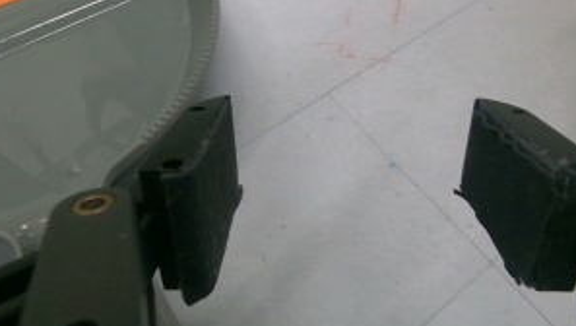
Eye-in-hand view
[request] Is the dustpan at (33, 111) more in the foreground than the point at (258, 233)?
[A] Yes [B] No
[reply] B
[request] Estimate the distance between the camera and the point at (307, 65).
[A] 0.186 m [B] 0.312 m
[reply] A
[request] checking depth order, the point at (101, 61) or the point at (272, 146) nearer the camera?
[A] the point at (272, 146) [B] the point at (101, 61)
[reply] A
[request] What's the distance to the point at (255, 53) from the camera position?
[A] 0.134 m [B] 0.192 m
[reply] B
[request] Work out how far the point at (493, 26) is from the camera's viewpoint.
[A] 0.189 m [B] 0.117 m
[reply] A
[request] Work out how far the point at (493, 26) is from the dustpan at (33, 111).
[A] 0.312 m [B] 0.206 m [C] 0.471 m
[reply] B
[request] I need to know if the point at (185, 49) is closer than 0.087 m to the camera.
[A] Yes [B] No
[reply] B
